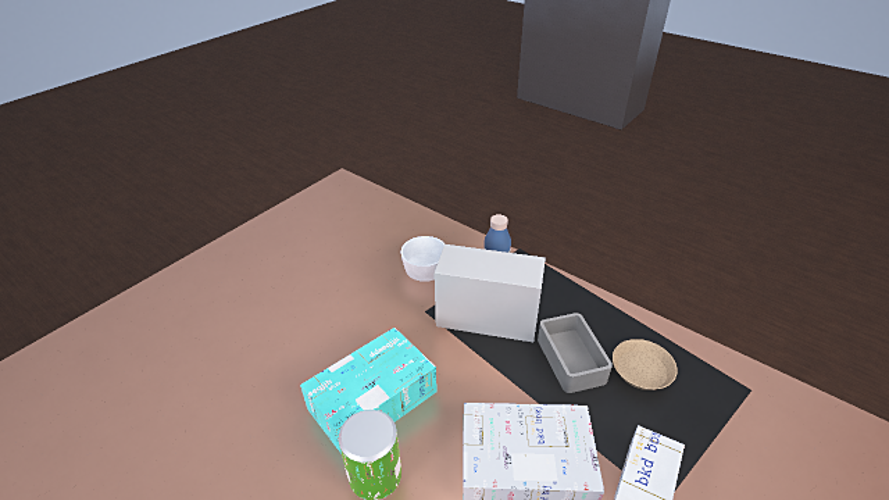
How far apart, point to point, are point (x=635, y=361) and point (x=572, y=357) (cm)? 10
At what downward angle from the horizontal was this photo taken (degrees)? 40
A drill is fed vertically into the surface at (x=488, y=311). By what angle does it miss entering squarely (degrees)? 90
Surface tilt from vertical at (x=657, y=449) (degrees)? 90
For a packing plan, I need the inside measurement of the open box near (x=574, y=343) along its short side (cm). 7
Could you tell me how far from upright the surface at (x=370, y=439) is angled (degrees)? 90
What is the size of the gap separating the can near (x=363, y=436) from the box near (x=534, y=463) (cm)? 9
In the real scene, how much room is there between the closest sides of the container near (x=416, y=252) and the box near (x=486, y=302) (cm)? 5
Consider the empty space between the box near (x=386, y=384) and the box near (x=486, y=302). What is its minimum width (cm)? 9
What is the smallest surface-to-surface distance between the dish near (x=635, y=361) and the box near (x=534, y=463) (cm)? 10
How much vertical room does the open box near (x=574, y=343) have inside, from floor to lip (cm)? 4
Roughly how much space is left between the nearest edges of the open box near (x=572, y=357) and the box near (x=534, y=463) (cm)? 5
